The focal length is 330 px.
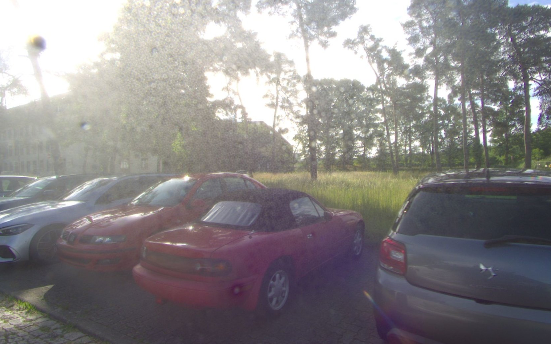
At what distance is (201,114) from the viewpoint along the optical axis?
59.0 ft

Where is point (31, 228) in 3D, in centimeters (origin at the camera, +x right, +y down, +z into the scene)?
(-402, 90, 549)

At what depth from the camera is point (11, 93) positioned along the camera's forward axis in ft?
77.2

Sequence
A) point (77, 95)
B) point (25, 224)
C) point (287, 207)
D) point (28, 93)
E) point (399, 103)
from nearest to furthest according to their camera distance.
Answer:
point (287, 207), point (25, 224), point (28, 93), point (77, 95), point (399, 103)

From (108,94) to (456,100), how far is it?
47.8m

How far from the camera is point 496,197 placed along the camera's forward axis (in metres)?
2.32

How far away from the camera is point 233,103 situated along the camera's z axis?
616 inches

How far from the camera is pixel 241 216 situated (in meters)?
4.00

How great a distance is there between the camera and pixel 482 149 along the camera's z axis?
42.4 m

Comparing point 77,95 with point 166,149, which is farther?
point 77,95

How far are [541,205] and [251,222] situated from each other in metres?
3.32

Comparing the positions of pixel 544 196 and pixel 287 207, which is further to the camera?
pixel 287 207

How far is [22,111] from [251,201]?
27.9 metres

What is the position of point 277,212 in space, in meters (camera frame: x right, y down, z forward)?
(0.03, 0.45, 3.76)

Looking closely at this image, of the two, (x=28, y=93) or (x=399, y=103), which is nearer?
(x=28, y=93)

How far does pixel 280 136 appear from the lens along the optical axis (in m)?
58.5

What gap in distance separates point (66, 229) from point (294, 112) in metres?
52.6

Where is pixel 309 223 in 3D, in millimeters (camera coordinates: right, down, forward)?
(481, 696, 4572)

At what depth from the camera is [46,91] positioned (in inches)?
1033

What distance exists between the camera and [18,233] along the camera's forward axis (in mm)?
5438

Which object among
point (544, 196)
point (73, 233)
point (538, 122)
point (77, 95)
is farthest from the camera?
point (538, 122)

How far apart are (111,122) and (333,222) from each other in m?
11.4

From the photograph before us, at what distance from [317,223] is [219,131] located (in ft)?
43.7
